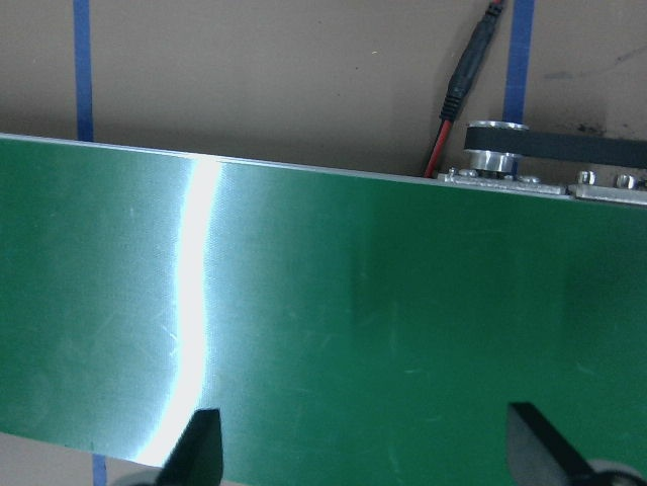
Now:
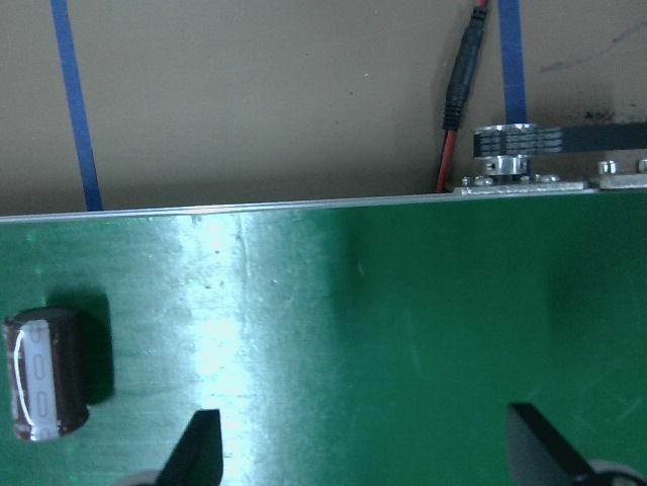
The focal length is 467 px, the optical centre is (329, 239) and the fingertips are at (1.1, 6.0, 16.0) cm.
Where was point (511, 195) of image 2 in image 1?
[491, 189]
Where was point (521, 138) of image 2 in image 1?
[512, 137]
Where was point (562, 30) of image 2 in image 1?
[571, 40]
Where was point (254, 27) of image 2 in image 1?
out of view
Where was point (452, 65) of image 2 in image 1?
[459, 56]
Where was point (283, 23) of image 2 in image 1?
out of view
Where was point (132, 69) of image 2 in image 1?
[144, 7]
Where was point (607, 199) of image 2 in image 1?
[580, 207]
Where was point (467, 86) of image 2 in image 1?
[470, 80]
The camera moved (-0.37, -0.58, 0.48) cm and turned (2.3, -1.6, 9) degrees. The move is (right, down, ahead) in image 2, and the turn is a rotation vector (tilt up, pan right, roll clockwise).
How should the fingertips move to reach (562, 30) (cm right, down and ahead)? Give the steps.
Same point in image 1: (571, 40)
Lens distortion: small
With the camera's turn undone = (571, 40) rotated by (-2.3, 1.6, -9) degrees = (550, 23)
Parallax in x = 550 − 562 = -12 px
Pixels from centre = 550 − 329 = 221 px
Depth = (focal length × move right − pixels from centre × move ahead) / parallax = (467 × (-0.37) − 221 × 0.48) / (-12) = (-172.79 − 106.08) / (-12) = -278.87 / (-12) = 23.2 cm
Right of the camera = (x − centre x) × depth / focal length = (562 − 329) × 23.2 / 467 = 11.6 cm
Down from the camera = (y − centre y) × depth / focal length = (30 − 239) × 23.2 / 467 = -10.4 cm
From the fingertips = (right, down, depth) − fingertips = (11.6, -10.4, 23.2) − (1.1, 6.0, 16.0) = (10.5, -16.4, 7.2) cm
Between the fingers? no
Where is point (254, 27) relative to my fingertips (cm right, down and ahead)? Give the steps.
Same point in image 1: out of view, so can't triangulate
Depth ≈ 25.2 cm
Right of the camera = (x − centre x) × depth / focal length = (254 − 329) × 25.2 / 467 = -4.0 cm
Down from the camera = (y − centre y) × depth / focal length = (27 − 239) × 25.2 / 467 = -11.4 cm
From the fingertips = (right, down, depth) − fingertips = (-4.0, -11.4, 25.2) − (1.1, 6.0, 16.0) = (-5.1, -17.4, 9.2) cm
Between the fingers? no
